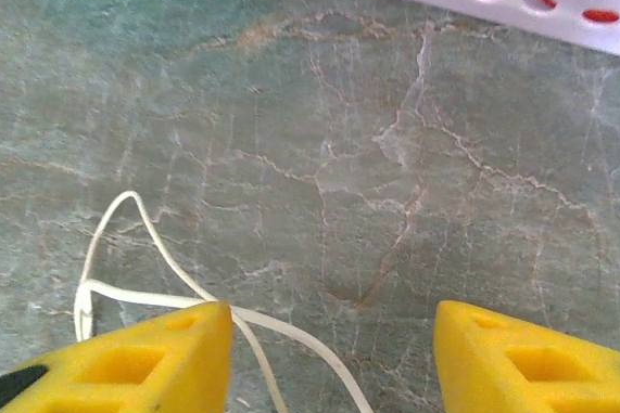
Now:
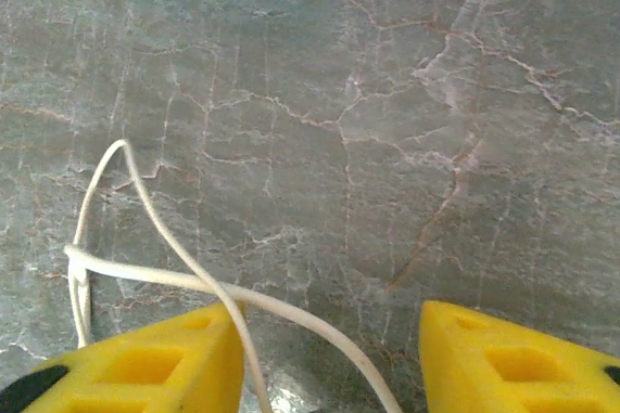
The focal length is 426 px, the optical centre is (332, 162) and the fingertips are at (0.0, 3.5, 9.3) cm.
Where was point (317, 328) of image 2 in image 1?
[303, 339]
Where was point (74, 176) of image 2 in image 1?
[81, 222]
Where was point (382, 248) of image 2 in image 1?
[351, 276]
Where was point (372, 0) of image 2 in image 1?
[341, 83]
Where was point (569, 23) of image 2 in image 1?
[483, 105]
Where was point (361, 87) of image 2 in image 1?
[332, 149]
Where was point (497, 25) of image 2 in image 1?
[434, 105]
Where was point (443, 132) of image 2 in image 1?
[396, 184]
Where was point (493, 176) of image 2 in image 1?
[434, 217]
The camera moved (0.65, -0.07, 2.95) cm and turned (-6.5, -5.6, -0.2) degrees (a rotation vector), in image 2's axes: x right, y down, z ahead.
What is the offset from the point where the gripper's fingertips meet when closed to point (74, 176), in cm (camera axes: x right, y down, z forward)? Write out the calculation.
In image 1: (81, 222)
Lens distortion: small
With the camera's turn undone = (81, 222) rotated by (6.5, 5.6, 0.2) degrees = (136, 171)
Shift in x = 136 − 74 = 62 px
Pixels from centre = 136 − 332 = -196 px
Depth = (focal length × move right − pixels from centre × move ahead) / shift = (426 × 0.65 − (-196) × 2.95) / 62 = (276.9 − (-578.2)) / 62 = 855.1 / 62 = 13.8 cm
Right of the camera = (x − centre x) × depth / focal length = (74 − 332) × 13.8 / 426 = -8.4 cm
Down from the camera = (y − centre y) × depth / focal length = (176 − 162) × 13.8 / 426 = 0.5 cm
From the fingertips = (right, down, depth) − fingertips = (-8.4, 0.5, 13.8) − (0.0, 3.5, 9.3) = (-8.4, -3.0, 4.5) cm
Would the fingertips close on that exact spot? no
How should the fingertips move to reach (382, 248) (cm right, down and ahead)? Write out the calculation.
In image 1: (351, 276)
Lens distortion: small
With the camera's turn undone = (351, 276) rotated by (6.5, 5.6, 0.2) degrees = (392, 226)
Shift in y = 226 − 248 = -22 px
Pixels from centre = 226 − 162 = 64 px
Depth = (focal length × move down − pixels from centre × move ahead) / shift = (426 × (-0.07) − 64 × 2.95) / (-22) = (-29.82 − 188.8) / (-22) = -218.62 / (-22) = 9.9 cm
Right of the camera = (x − centre x) × depth / focal length = (382 − 332) × 9.9 / 426 = 1.2 cm
Down from the camera = (y − centre y) × depth / focal length = (248 − 162) × 9.9 / 426 = 2.0 cm
From the fingertips = (right, down, depth) − fingertips = (1.2, 2.0, 9.9) − (0.0, 3.5, 9.3) = (1.2, -1.5, 0.6) cm
Would the fingertips close on that exact spot? maybe
